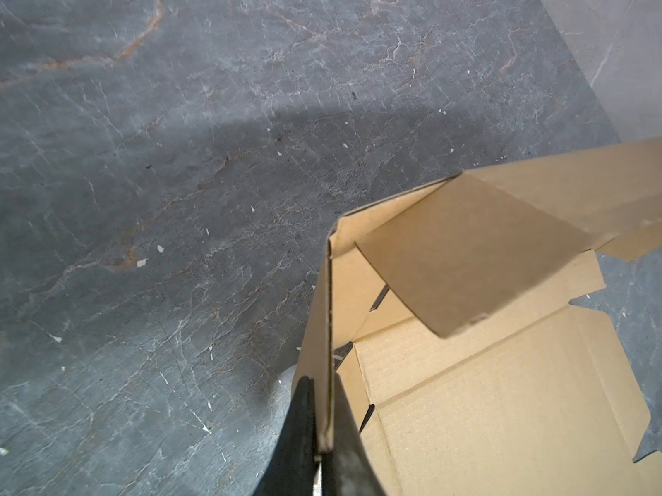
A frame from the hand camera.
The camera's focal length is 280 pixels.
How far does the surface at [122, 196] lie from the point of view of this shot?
7.4 inches
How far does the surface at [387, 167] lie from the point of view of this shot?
11.7 inches
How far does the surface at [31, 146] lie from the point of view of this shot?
6.8 inches
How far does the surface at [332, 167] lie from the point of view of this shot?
10.5 inches
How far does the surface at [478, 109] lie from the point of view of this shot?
15.5 inches
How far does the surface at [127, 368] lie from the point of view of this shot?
6.7 inches
